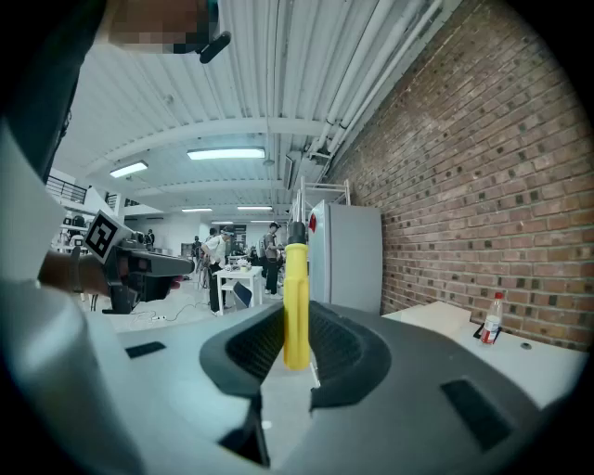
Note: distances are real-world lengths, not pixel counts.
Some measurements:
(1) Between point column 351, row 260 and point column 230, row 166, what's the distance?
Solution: About 2.96 m.
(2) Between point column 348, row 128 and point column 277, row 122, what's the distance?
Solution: About 0.91 m.
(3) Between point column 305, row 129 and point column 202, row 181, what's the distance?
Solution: About 2.91 m.
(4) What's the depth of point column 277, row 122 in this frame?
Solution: About 1.55 m.
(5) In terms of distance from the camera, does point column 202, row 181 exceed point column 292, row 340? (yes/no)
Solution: Yes.
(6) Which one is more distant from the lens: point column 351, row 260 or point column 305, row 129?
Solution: Point column 305, row 129.
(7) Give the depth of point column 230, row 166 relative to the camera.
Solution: About 2.67 m.
